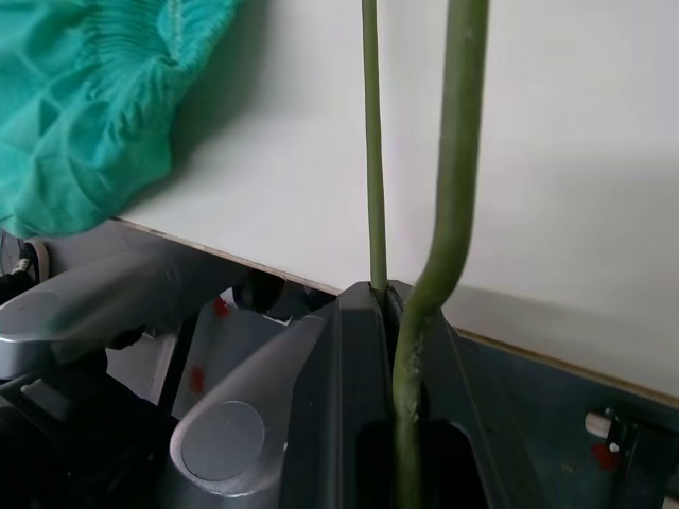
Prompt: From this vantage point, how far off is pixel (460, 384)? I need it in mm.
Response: 61

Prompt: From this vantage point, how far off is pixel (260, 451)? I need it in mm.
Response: 266

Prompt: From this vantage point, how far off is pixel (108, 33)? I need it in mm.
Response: 152

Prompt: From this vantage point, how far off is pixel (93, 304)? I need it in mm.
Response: 373

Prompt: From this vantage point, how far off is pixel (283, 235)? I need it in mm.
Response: 157

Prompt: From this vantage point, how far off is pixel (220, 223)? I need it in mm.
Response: 169

